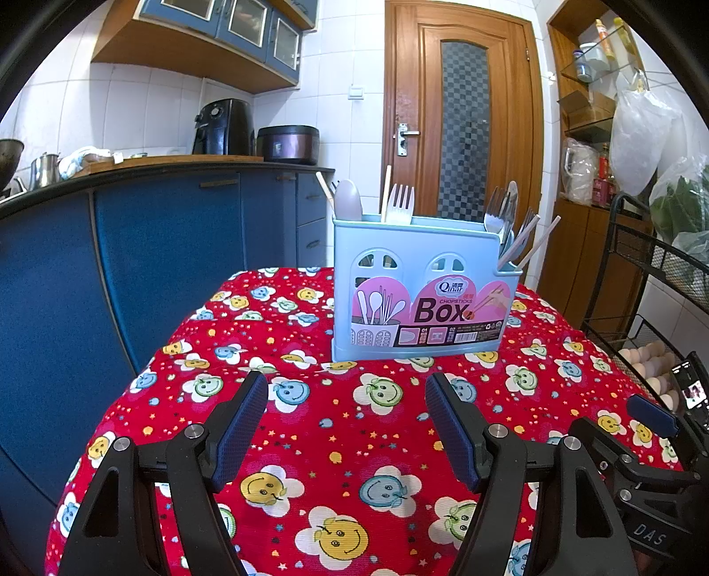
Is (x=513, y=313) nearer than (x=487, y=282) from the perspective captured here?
No

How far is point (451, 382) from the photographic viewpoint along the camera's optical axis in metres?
0.225

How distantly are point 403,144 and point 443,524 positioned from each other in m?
1.436

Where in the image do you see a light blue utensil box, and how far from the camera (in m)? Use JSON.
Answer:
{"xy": [421, 283], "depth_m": 0.223}

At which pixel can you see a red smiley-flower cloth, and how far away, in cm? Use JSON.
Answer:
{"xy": [336, 425], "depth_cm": 18.8}

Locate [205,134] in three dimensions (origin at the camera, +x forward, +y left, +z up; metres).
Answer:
(0.762, 0.526, 0.619)

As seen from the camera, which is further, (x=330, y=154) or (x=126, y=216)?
(x=330, y=154)

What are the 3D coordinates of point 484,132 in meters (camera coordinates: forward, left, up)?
(1.061, -0.685, 0.868)

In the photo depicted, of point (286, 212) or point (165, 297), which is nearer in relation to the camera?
point (165, 297)

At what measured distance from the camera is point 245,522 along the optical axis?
11.0 cm

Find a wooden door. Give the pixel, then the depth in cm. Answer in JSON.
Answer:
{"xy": [465, 110], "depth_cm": 103.7}

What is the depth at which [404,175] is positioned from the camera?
49.55 inches

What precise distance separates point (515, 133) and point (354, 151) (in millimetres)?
873

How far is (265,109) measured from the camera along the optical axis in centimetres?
126.9

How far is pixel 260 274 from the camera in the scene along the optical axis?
46.4cm

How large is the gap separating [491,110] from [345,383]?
1.495m

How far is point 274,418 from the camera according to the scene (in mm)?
187

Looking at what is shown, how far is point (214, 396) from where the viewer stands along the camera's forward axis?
19.5cm

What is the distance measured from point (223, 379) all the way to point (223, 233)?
581mm

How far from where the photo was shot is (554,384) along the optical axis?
0.691 ft
